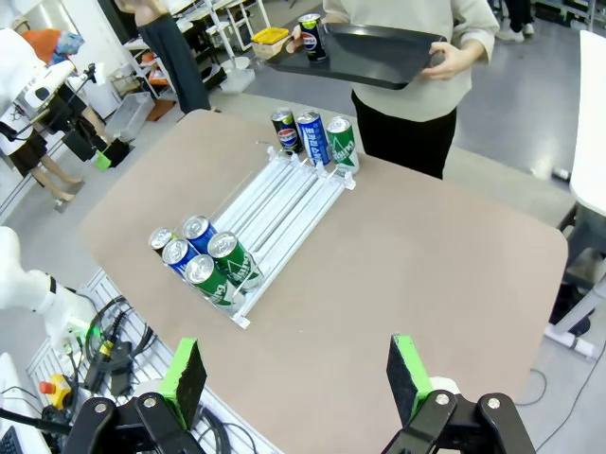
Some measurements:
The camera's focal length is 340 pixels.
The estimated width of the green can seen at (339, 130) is 47 millimeters.
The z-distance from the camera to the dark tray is 675 millimeters.
